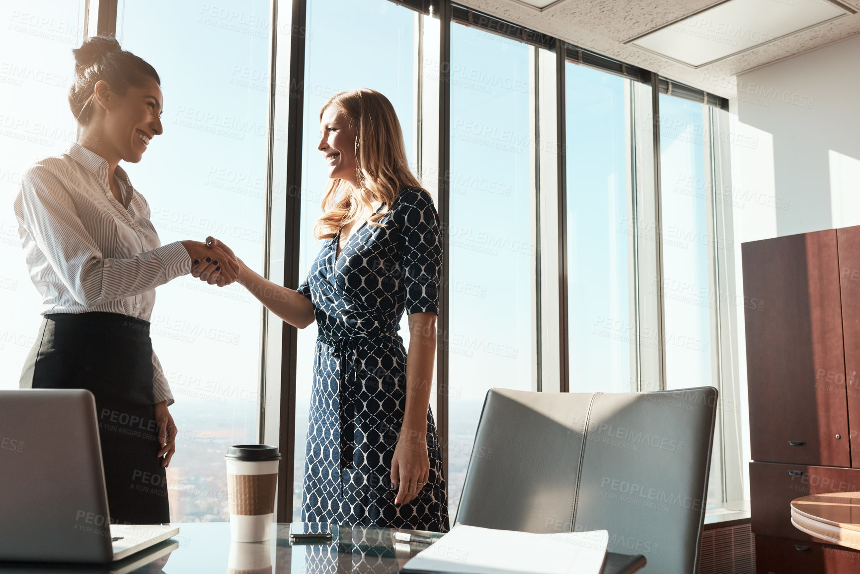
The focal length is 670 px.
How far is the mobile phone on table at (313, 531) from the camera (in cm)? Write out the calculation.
Edges: (289, 530), (331, 530)
Actual span ~ 6.7 cm
Span in the image = 331 - 289 = 42 px
Depth = focal length * actual span / span in the image = 670 * 6.7 / 42 = 106.9 cm
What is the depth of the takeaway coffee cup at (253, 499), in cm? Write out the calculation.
Edges: (253, 444), (253, 542)
Actual span ~ 13.4 cm
Span in the image = 542 - 444 = 98 px
Depth = focal length * actual span / span in the image = 670 * 13.4 / 98 = 91.6 cm
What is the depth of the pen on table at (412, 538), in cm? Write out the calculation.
Edges: (393, 535), (435, 541)
Actual span ~ 6.4 cm
Span in the image = sqrt((435 - 393)**2 + (541 - 535)**2) = 42 px
Depth = focal length * actual span / span in the image = 670 * 6.4 / 42 = 102.1 cm
